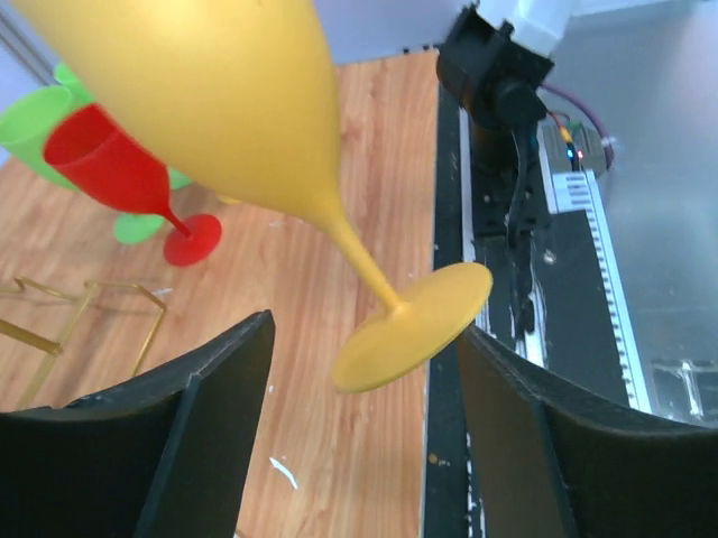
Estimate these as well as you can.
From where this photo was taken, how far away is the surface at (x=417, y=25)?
Around 65.8 cm.

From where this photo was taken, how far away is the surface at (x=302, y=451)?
Around 35.1 cm.

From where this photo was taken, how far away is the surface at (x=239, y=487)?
Around 11.4 cm.

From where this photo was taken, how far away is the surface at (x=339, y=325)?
Around 40.5 cm.

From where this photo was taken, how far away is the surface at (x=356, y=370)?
Around 16.0 cm.

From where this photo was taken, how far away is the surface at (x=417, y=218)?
Around 45.1 cm.

